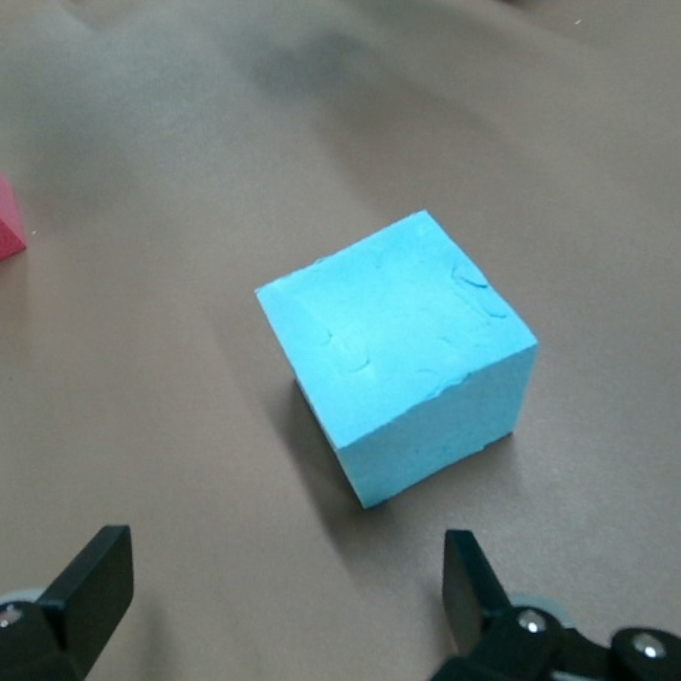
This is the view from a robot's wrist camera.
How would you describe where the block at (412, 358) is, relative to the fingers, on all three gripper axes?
right 3 centimetres / up 6 centimetres / back 1 centimetre

